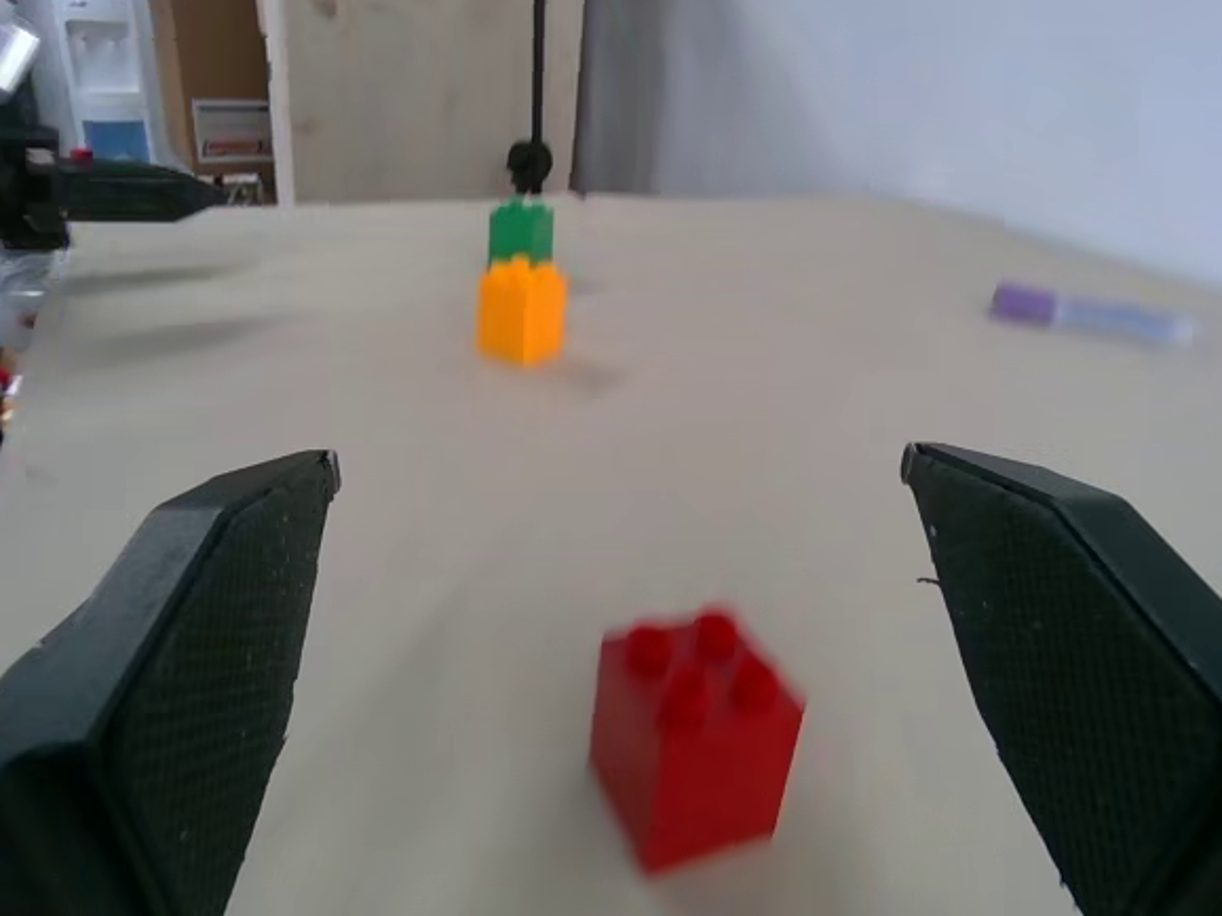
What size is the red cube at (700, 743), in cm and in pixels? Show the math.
Real span ~ 4.4 cm
Edges: (660, 624), (734, 844)
Span in pixels = sqrt((734 - 660)**2 + (844 - 624)**2) = 232 px
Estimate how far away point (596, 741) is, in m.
0.176
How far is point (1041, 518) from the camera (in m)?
0.075
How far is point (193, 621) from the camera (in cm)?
6.5
